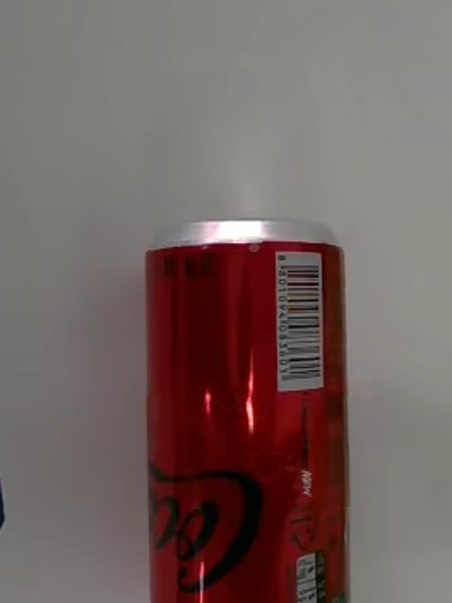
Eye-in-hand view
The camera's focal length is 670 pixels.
Prompt: Give the depth of the red can at column 245, row 446 relative to the camera. Use cm.
Response: 15.4

Prompt: Find the distance between the red can at column 245, row 446 and the surface at column 374, row 247. Use cm.
Response: 9.6

Prompt: what is distance of the surface at column 59, row 17 to the camera
Use cm.
Response: 19.6

Prompt: Say which is nearer to the lens: the surface at column 295, row 295 or the surface at column 130, row 470.
Response: surface at column 295, row 295

Prompt: How much deeper does the surface at column 374, row 247 sit in the image than the surface at column 48, row 285, in cm?
Response: 2.9

Prompt: Under 10 cm from the camera, the surface at column 380, row 50?
Response: No.

Prompt: depth of the surface at column 259, row 57
Use cm.
Response: 21.3

